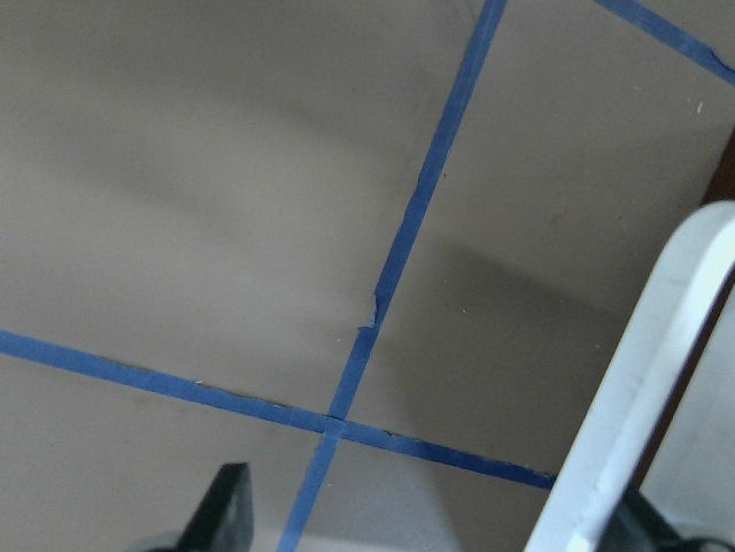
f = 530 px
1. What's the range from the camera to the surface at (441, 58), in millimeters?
244 millimeters, roughly.
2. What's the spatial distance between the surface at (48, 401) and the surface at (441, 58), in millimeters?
Approximately 236 millimeters.
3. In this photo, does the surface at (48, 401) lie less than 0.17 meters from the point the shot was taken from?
Nope.
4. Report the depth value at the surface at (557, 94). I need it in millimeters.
Maybe 261 millimeters.
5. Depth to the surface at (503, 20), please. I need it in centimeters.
It's about 24.7 centimeters away.
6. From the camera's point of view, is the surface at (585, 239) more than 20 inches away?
Nope.
